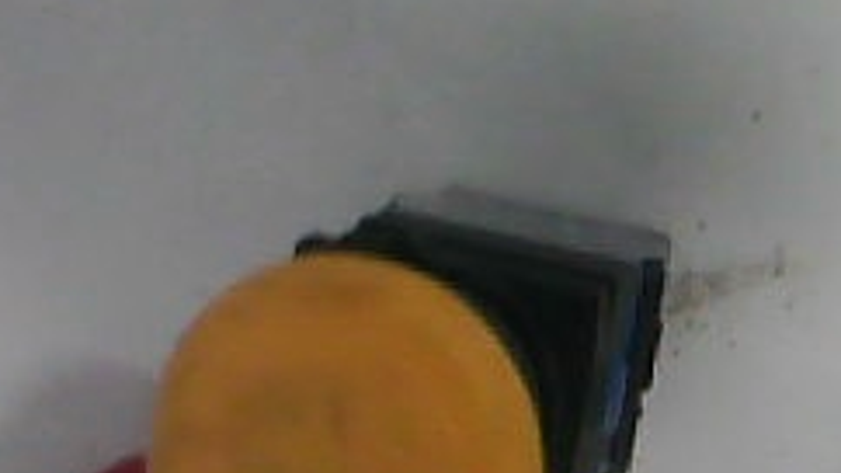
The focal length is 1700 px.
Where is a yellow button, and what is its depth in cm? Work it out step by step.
Position in the image: (345, 450)
Edge pixels: (151, 462), (540, 462)
Size in the image = 540 - 151 = 389 px
Physical size ≈ 4.0 cm
Distance = focal length · physical size / size in the image = 1700 · 4.0 / 389 = 17.5 cm
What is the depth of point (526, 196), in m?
0.234
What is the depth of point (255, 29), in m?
0.239
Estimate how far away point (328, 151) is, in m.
0.239
